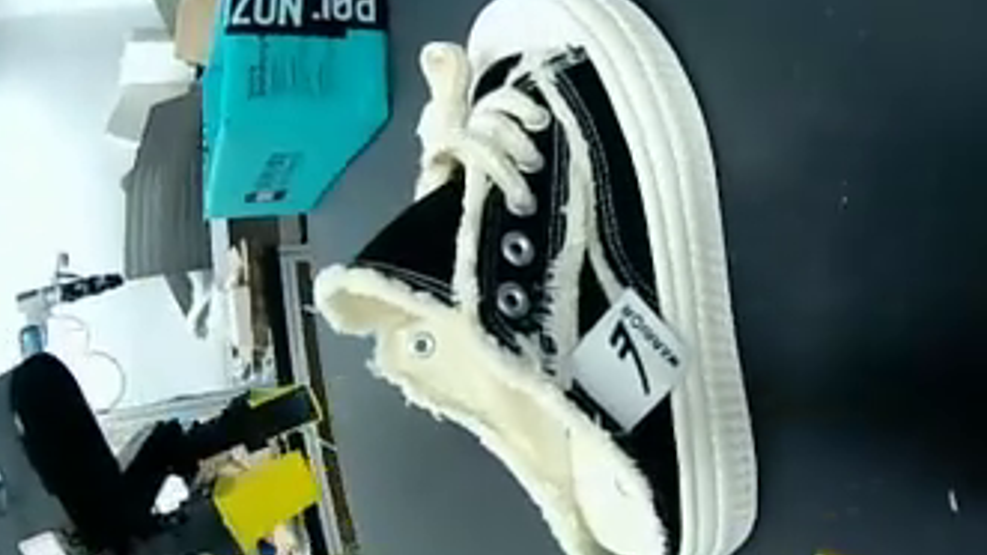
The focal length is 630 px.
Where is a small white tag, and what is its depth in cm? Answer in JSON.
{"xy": [627, 356], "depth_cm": 20.9}
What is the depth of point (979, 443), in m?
0.155
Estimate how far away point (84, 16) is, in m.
2.511
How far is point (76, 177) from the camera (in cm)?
250.9
